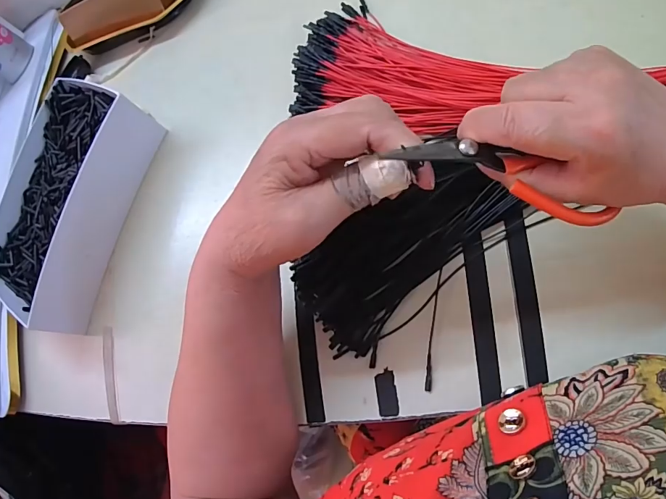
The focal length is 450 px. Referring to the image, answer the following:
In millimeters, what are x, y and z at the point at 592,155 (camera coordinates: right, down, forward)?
(103, -40, 155)

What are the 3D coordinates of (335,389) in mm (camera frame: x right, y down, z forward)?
(-1, 101, 313)

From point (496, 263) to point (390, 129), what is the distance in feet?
0.491

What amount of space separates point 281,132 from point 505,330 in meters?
0.197

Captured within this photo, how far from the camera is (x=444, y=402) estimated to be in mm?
287

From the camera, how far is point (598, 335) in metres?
0.266

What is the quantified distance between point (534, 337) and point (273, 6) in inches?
15.85

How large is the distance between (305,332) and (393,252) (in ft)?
0.300

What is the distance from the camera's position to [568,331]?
272 millimetres

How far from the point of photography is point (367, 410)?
30.3 cm

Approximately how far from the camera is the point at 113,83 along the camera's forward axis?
479mm

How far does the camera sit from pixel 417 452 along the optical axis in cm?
23.5

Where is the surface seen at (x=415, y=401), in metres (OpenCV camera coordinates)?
(0.054, 0.105, 0.293)

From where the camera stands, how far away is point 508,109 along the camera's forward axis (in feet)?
0.566

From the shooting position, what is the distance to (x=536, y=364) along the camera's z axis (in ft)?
0.897

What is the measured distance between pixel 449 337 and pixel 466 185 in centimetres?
10.7

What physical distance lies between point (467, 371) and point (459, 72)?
9.03 inches

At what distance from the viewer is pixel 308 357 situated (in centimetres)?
32.6
